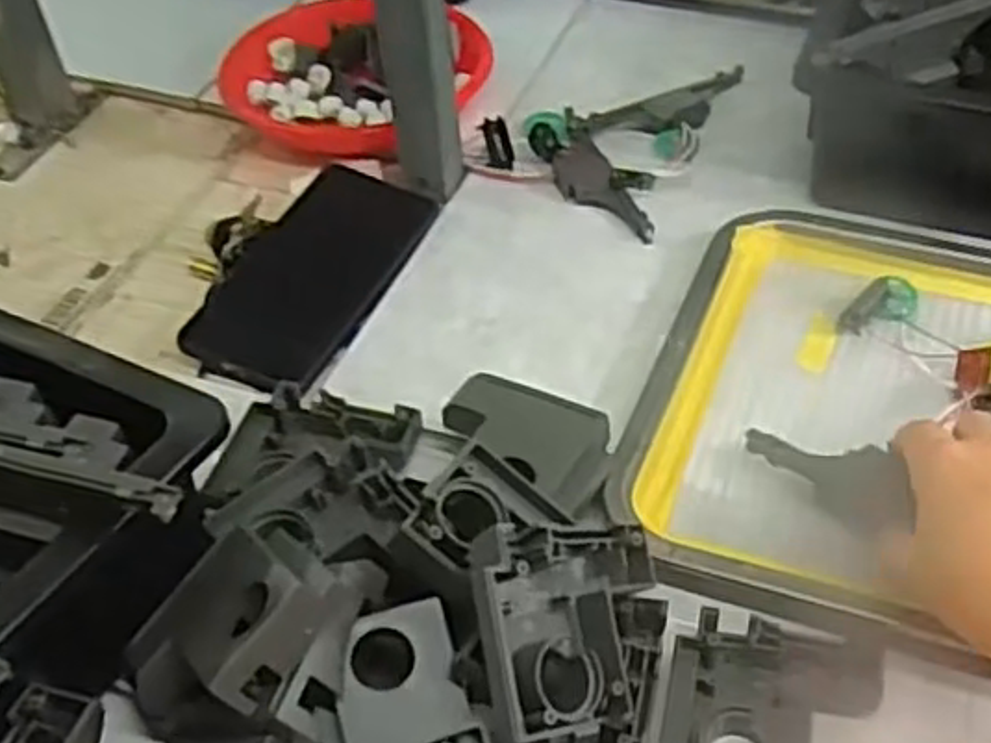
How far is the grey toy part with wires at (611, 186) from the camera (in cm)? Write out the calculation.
Endpoints: (739, 66), (642, 243)
True size ≈ 12.9 cm
Apparent size = √((739 − 642)² + (243 − 66)²) = 202 px
Focal length ≈ 1100 px
Distance from the camera = focal length × true size / apparent size = 1100 × 12.9 / 202 = 70.2 cm
